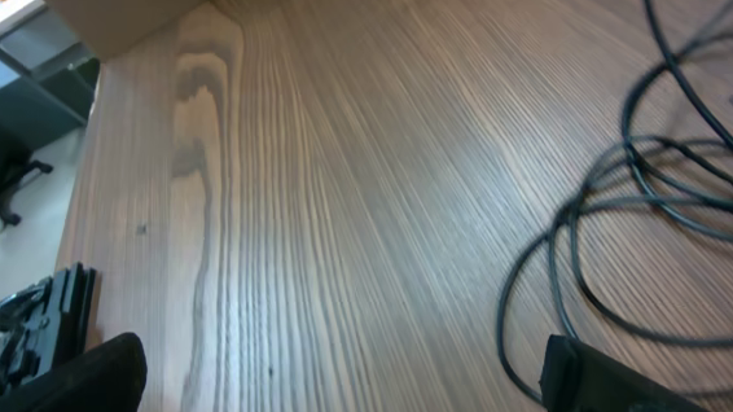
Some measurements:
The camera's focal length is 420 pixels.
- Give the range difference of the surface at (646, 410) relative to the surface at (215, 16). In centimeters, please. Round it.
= -49
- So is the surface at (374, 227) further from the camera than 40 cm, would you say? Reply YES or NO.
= NO
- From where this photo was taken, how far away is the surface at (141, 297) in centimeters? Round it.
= 34
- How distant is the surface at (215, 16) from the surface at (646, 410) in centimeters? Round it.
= 62
